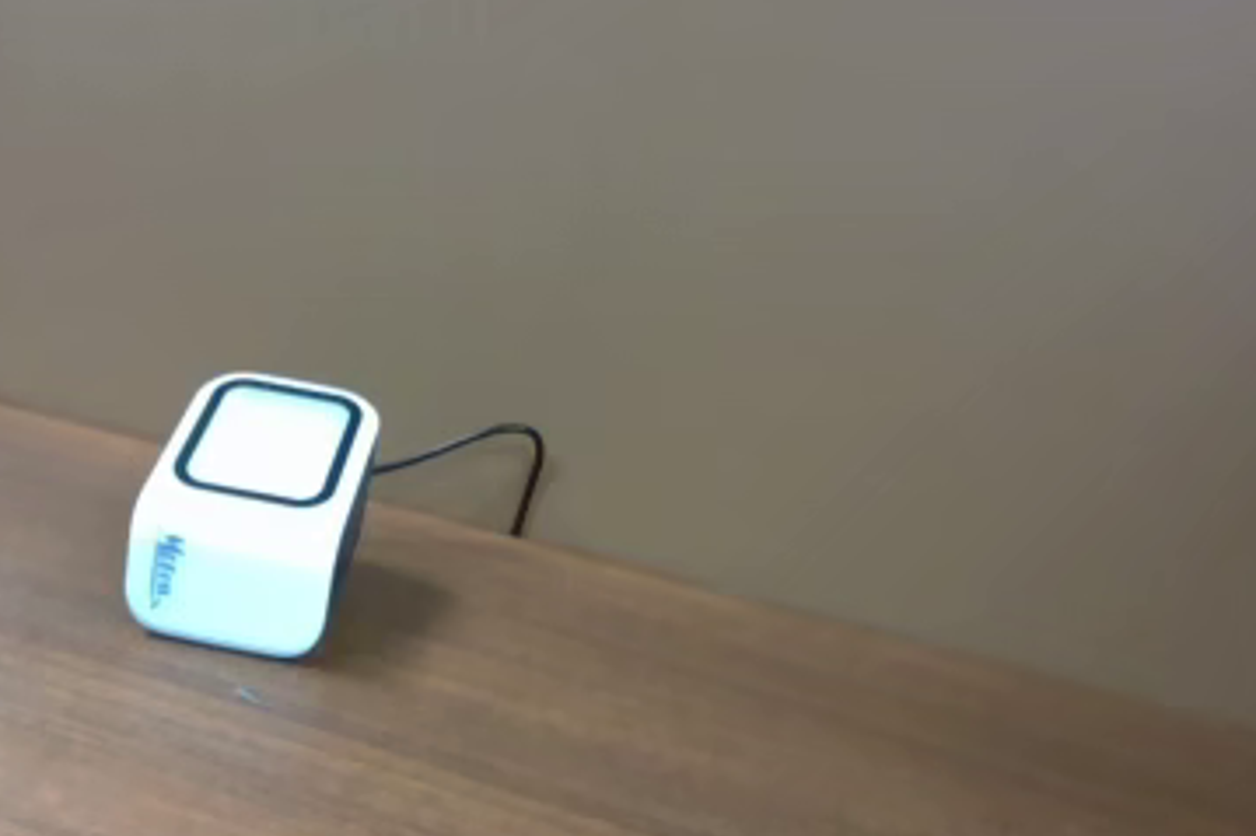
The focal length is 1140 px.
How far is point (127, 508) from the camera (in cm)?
61.2
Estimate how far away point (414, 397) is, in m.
0.647
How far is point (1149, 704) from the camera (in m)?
0.594
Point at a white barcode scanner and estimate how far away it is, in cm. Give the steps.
Location: (257, 487)
Edge pixels: (145, 489), (354, 534)
Span in pixels = sqrt((354 - 145)^2 + (534 - 489)^2) = 214 px
True span ≈ 9.2 cm
Depth = focal length * true span / span in pixels = 1140 * 9.2 / 214 = 49.0 cm
